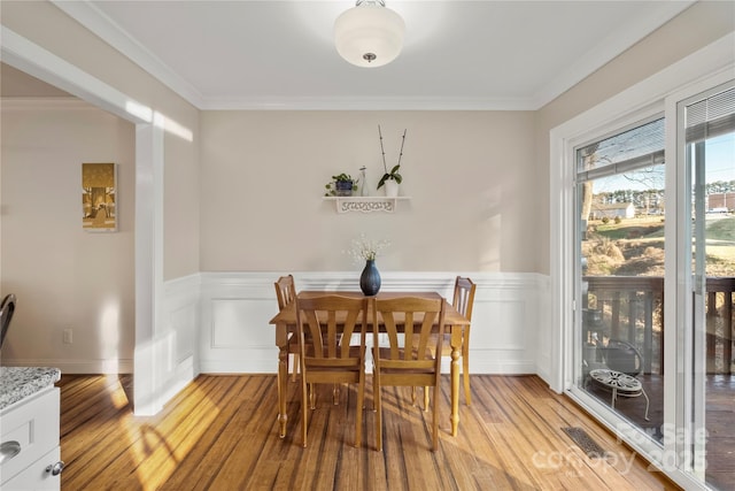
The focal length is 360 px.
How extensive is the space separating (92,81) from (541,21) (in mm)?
2759

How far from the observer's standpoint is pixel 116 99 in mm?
2379

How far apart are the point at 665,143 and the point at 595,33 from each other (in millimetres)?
885

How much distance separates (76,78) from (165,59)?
81 centimetres

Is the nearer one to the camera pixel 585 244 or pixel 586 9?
pixel 586 9

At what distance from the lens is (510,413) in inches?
108

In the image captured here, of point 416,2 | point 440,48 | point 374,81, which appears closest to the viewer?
point 416,2

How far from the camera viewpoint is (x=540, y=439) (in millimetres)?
2377

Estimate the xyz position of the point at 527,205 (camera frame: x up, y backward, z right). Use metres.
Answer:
(0.39, -3.51, 1.56)

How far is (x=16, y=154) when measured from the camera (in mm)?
3363

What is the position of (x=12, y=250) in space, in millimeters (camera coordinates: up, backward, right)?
(-43, -3365, -3313)

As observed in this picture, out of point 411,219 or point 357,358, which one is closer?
point 357,358

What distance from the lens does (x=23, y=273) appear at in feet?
11.1

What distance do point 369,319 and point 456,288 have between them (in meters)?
0.99

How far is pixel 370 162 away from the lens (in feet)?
11.6

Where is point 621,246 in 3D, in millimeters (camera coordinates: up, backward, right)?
(-8, -2484, 1751)

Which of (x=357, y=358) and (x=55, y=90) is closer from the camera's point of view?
(x=357, y=358)

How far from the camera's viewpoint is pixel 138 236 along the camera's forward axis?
2727 millimetres

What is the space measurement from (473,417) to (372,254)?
1.51m

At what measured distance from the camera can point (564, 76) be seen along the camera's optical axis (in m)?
2.92

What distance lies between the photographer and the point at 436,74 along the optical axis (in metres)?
2.94

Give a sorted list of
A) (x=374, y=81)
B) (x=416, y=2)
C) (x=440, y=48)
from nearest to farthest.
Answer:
1. (x=416, y=2)
2. (x=440, y=48)
3. (x=374, y=81)

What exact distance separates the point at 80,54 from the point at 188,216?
4.81 ft
